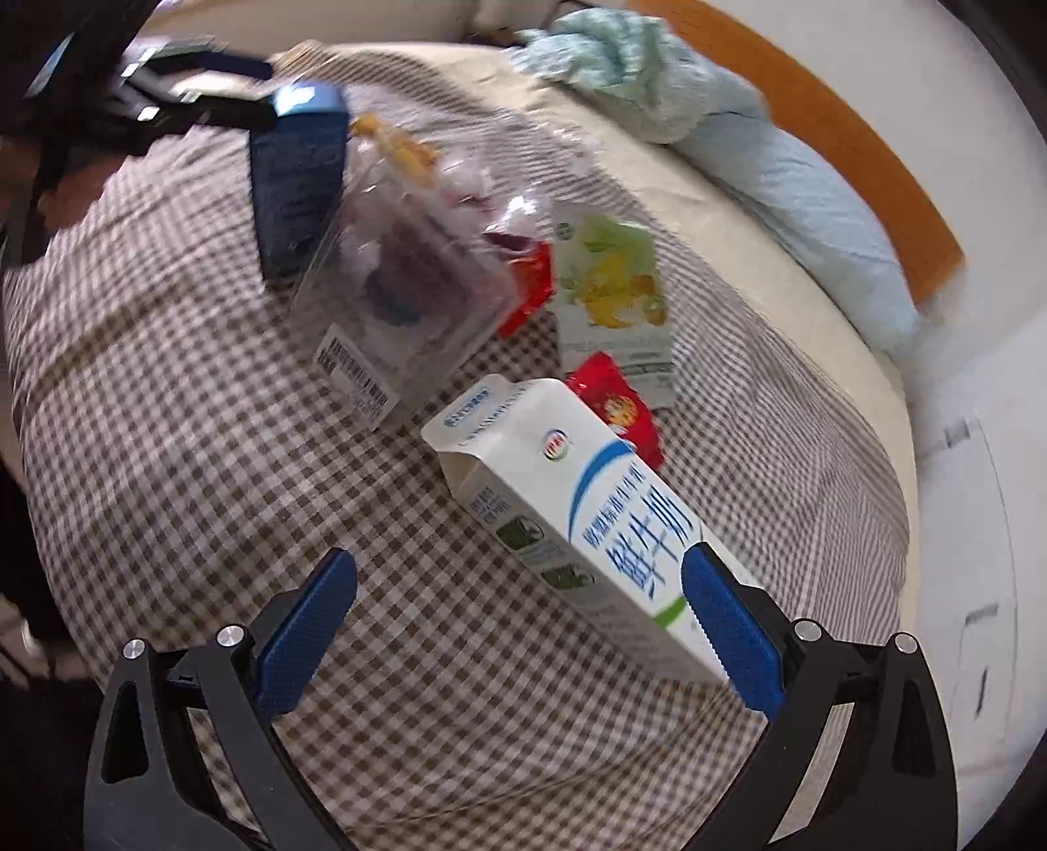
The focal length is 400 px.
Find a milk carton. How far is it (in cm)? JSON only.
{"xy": [540, 470], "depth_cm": 19.2}
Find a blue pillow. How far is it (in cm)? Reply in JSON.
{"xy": [801, 199], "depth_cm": 70.7}
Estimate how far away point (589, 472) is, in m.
0.20
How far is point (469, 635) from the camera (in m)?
0.20
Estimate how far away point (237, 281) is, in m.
0.22
